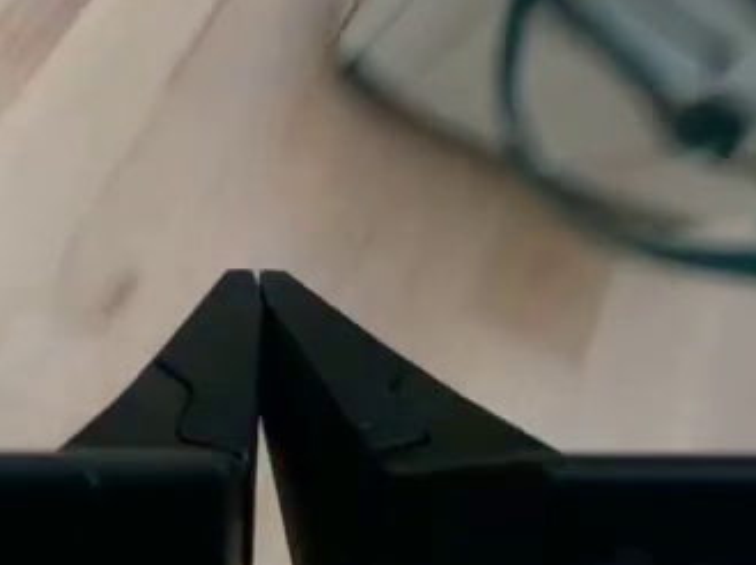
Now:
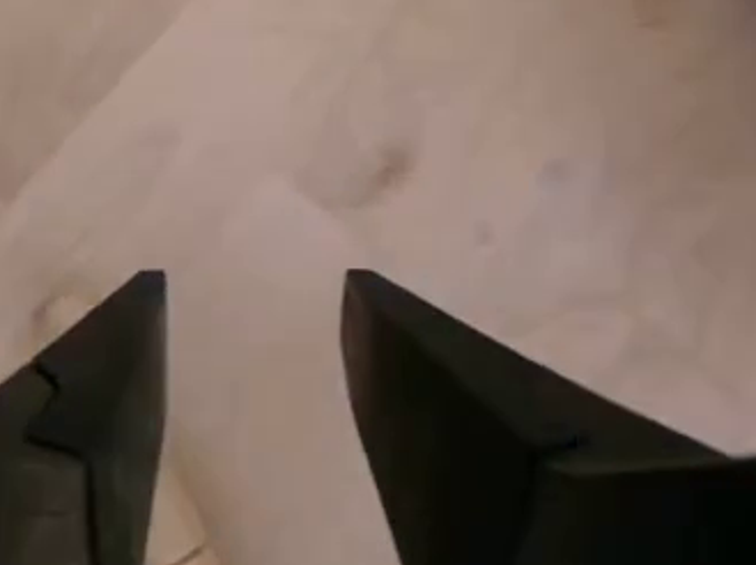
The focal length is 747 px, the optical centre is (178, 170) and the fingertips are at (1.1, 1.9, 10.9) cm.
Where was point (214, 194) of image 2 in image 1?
out of view
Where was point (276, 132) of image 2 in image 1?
[29, 279]
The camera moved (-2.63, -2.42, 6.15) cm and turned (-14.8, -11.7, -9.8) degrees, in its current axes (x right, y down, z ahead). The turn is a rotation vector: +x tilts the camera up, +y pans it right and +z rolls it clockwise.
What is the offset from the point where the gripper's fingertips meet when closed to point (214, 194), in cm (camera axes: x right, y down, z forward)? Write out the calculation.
In image 1: out of view, so can't triangulate
Depth: about 20.6 cm
Right of the camera = (x - centre x) * depth / focal length = (214 - 178) * 20.6 / 747 = 1.0 cm
Down from the camera = (y - centre y) * depth / focal length = (194 - 170) * 20.6 / 747 = 0.7 cm
From the fingertips = (right, down, depth) - fingertips = (1.0, 0.7, 20.6) - (1.1, 1.9, 10.9) = (-0.1, -1.2, 9.7) cm
Between the fingers? no
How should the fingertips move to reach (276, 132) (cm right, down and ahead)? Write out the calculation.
In image 1: (29, 279)
Lens distortion: small
With the camera's turn undone = (29, 279) rotated by (14.8, 11.7, 9.8) degrees = (184, 71)
Parallax in x = 184 - 276 = -92 px
Pixels from centre = 184 - 178 = 6 px
Depth = (focal length * move right - pixels from centre * move ahead) / parallax = (747 * (-2.63) - 6 * 6.15) / (-92) = (-1964.61 - 36.9) / (-92) = -2001.51 / (-92) = 21.8 cm
Right of the camera = (x - centre x) * depth / focal length = (276 - 178) * 21.8 / 747 = 2.9 cm
Down from the camera = (y - centre y) * depth / focal length = (132 - 170) * 21.8 / 747 = -1.1 cm
From the fingertips = (right, down, depth) - fingertips = (2.9, -1.1, 21.8) - (1.1, 1.9, 10.9) = (1.8, -3.0, 10.9) cm
Between the fingers? no
